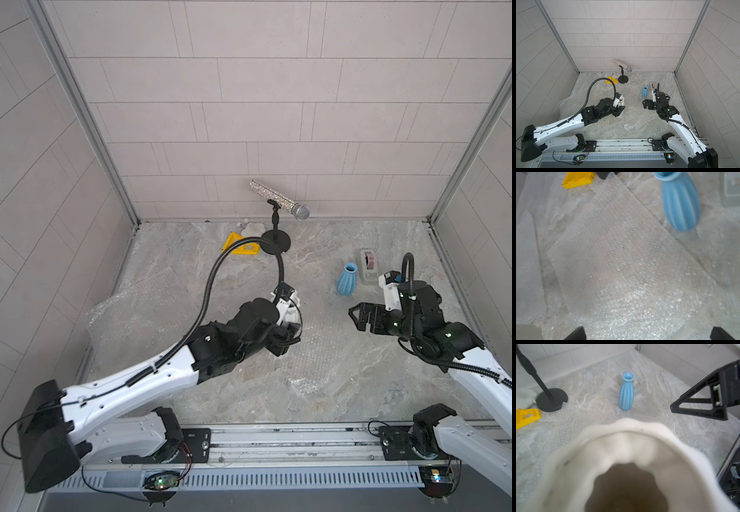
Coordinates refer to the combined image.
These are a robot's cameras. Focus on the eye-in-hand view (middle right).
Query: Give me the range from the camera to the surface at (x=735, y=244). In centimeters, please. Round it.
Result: 20 cm
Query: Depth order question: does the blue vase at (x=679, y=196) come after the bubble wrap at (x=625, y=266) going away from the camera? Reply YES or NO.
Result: NO
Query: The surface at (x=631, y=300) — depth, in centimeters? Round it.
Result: 27 cm
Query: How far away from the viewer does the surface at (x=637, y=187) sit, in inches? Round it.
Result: 14 in
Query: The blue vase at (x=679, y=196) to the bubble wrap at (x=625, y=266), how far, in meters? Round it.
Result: 0.18 m
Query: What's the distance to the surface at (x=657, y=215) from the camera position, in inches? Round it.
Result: 11 in
